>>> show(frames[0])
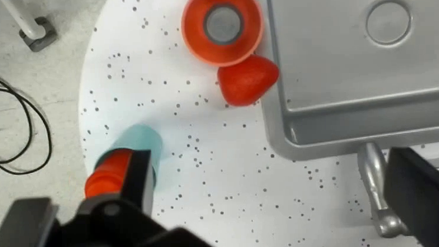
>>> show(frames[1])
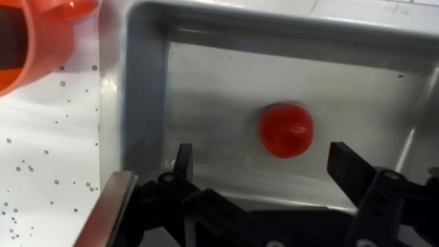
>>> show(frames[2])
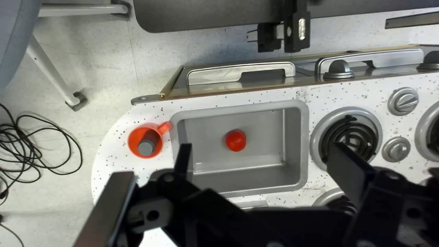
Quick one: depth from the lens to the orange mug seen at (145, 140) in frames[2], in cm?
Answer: 41
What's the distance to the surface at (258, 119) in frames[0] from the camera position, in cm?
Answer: 37
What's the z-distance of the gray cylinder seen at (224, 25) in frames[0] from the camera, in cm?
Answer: 29
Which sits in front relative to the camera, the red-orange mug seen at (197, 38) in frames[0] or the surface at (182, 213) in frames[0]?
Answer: red-orange mug seen at (197, 38) in frames[0]
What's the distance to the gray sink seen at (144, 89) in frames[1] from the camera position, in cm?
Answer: 17
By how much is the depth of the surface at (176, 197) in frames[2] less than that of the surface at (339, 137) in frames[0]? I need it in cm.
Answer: 28
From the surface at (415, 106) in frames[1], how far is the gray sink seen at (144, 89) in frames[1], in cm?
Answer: 20
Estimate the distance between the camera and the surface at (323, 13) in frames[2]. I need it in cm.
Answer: 28
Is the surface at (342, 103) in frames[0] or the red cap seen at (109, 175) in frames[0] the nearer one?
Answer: red cap seen at (109, 175) in frames[0]
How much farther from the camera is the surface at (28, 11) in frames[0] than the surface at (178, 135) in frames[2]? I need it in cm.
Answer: 38
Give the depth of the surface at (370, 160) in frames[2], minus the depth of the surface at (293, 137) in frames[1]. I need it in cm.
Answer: 28
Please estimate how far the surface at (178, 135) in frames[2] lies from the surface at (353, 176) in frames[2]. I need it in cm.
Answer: 35
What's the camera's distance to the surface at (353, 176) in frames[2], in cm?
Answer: 13
